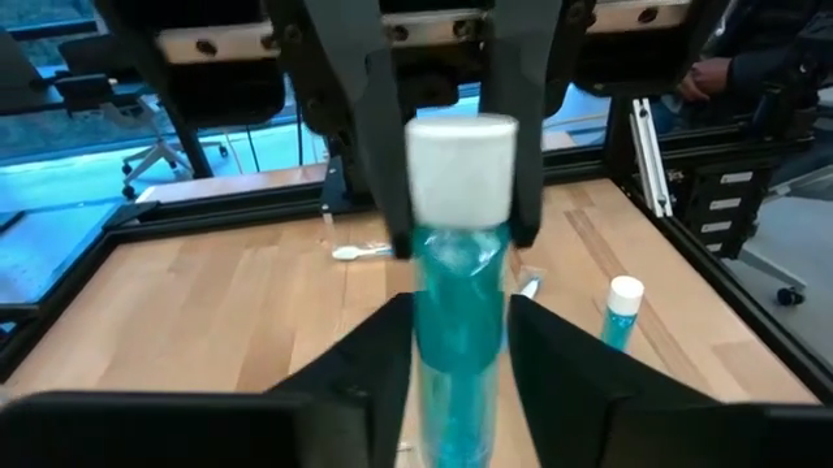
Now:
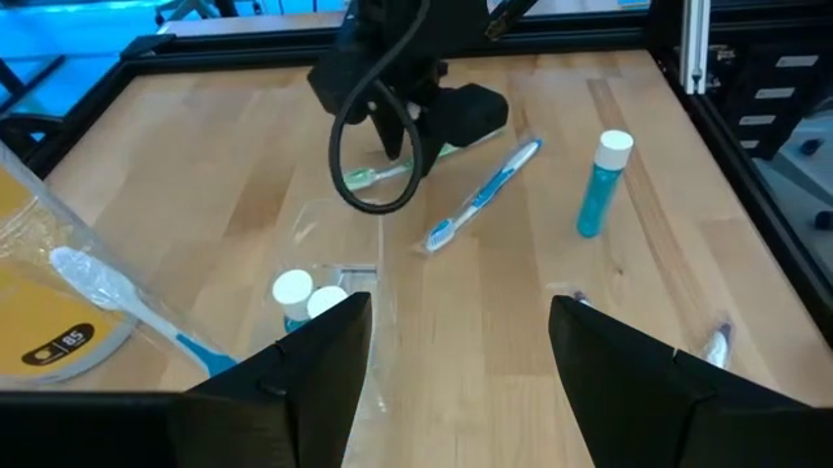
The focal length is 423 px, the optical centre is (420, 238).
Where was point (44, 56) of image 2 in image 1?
[4, 213]
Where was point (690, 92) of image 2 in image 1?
[660, 215]
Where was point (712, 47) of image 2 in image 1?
[666, 172]
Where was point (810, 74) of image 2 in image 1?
[750, 187]
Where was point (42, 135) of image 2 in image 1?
[12, 325]
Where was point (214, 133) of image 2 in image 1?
[204, 301]
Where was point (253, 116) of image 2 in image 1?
[244, 278]
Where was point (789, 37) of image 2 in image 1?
[724, 158]
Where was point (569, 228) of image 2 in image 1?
hidden
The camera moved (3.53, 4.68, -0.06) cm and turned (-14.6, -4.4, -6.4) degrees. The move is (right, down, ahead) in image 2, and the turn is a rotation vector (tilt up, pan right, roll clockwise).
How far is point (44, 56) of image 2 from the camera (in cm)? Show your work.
In image 1: (4, 213)
Lens distortion: small
With the camera's turn undone = (4, 213) rotated by (14.6, 4.4, 6.4) degrees = (52, 61)
Parallax in x = 52 - 44 = 8 px, too small to triangulate
Depth by eye ~ 263.2 cm
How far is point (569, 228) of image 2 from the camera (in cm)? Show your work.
In image 1: hidden, so can't triangulate
Depth by eye ~ 36.7 cm
